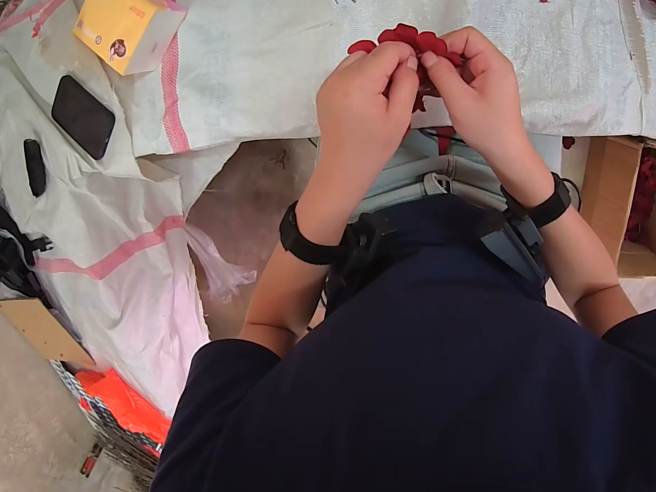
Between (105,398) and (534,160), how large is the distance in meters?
0.98

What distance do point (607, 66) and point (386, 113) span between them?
296mm

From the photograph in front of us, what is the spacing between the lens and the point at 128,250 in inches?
25.08

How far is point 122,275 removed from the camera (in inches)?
24.87

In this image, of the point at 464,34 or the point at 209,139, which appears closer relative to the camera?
the point at 464,34

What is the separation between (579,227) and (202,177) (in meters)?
0.68

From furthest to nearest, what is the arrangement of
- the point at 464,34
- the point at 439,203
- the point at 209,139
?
the point at 209,139, the point at 439,203, the point at 464,34

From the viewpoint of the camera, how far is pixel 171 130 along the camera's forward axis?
40.1 cm

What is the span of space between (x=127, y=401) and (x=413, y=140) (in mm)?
866

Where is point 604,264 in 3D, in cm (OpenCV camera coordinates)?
(25.1, 1.6, 24.3)

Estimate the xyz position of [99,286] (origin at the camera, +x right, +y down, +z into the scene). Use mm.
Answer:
(-472, 77, 588)

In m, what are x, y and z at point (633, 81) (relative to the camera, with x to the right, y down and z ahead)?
(0.346, -0.204, 0.250)

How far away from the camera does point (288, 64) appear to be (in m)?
0.34

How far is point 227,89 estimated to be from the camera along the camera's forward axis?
1.204 ft

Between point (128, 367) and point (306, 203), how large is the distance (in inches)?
26.79

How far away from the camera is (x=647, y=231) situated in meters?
0.75

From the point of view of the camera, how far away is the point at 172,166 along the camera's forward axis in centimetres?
66.2

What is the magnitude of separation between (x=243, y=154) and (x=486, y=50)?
1.00m

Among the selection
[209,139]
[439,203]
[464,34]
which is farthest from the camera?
[209,139]

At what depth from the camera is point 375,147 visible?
0.22 m

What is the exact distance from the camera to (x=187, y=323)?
841 millimetres
